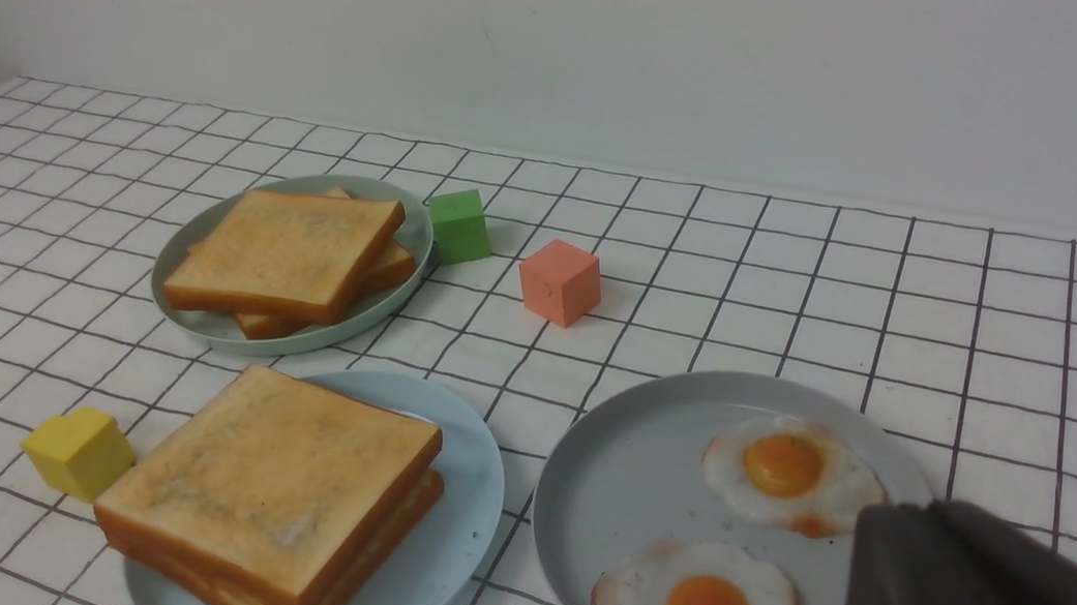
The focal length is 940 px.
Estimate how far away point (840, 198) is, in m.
0.66
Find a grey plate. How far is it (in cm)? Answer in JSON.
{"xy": [624, 497], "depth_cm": 48.2}
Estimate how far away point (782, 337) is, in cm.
56.4
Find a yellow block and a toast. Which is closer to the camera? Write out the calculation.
Yellow block: pixel (77, 448), depth ≈ 50.1 cm
Toast: pixel (261, 494), depth ≈ 44.2 cm
Comparison: 44.2 < 50.1
Closer: toast
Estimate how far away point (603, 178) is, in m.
0.72
